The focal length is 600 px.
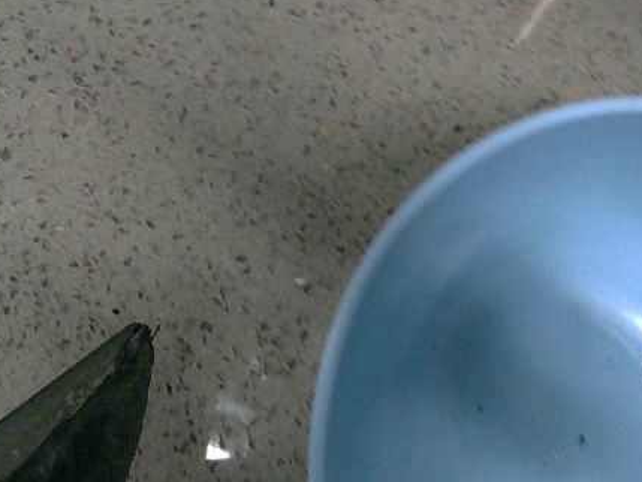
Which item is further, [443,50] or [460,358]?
[443,50]

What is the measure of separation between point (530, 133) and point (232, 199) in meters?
0.08

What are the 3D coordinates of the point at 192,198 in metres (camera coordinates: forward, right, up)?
(0.157, -0.034, 0.011)

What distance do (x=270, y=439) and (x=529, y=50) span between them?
133 millimetres

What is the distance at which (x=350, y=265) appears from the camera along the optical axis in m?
0.16

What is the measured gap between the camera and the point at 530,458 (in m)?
0.15

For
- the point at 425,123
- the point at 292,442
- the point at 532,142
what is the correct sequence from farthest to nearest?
the point at 425,123
the point at 292,442
the point at 532,142

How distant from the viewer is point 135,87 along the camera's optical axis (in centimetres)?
16.3

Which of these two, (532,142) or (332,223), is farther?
(332,223)

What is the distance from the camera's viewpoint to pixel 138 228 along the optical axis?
0.15 metres

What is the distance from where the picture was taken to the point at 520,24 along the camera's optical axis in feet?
0.58

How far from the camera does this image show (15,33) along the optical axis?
0.17 m

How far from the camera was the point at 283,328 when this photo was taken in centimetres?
15.2

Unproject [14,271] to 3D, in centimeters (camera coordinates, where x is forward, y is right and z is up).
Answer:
(15.0, -7.6, -0.8)

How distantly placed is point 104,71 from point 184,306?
68 millimetres

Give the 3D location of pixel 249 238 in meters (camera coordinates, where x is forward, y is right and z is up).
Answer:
(0.156, -0.019, 0.001)

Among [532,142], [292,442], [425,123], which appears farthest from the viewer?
[425,123]

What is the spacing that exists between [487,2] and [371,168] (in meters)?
0.07

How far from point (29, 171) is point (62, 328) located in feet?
0.14

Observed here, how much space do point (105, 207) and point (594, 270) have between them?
0.13 m

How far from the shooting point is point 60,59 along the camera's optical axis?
16.4cm

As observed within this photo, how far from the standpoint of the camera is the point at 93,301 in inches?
5.91
